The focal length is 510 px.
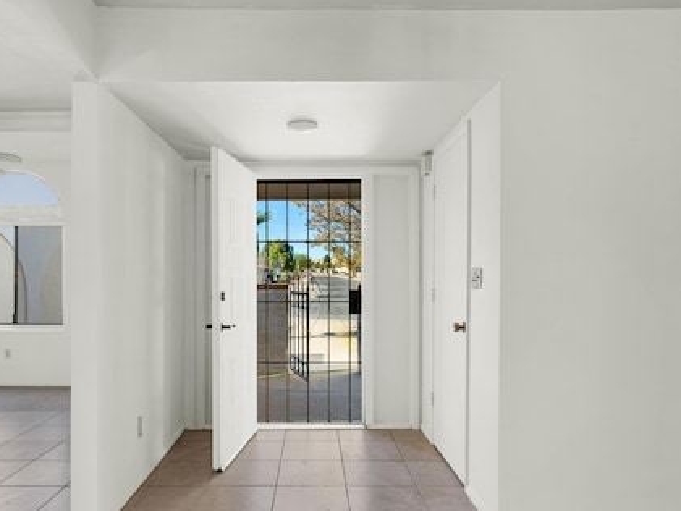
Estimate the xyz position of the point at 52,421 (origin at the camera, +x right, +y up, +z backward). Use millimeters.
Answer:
(-2442, -1407, -4088)

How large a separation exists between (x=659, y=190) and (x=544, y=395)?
111 centimetres

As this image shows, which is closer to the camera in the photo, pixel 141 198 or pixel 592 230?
pixel 592 230

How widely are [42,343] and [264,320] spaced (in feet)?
8.29

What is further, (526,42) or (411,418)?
(411,418)

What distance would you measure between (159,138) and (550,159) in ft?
7.78

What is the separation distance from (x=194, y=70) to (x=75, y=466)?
6.45ft

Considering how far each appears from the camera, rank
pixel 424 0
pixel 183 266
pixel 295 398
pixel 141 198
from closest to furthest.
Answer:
pixel 424 0, pixel 141 198, pixel 183 266, pixel 295 398

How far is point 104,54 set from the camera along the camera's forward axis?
241cm

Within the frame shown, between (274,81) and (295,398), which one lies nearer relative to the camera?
(274,81)

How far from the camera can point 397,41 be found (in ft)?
8.10

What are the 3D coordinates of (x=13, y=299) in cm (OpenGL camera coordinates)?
(-376, -52, -562)

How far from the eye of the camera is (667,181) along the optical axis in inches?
98.0

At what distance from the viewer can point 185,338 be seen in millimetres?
3923

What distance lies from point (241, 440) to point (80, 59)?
2551mm

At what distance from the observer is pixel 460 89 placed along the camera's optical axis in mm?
2585

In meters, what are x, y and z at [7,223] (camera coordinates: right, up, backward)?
(-3.79, 0.35, -5.59)

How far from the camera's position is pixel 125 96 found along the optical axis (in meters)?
2.60

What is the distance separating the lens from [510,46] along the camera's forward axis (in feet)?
8.19

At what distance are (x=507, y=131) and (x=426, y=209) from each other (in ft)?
4.89

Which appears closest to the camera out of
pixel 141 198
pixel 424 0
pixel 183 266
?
pixel 424 0

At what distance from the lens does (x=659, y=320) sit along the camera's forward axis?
246 centimetres

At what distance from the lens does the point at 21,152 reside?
478cm
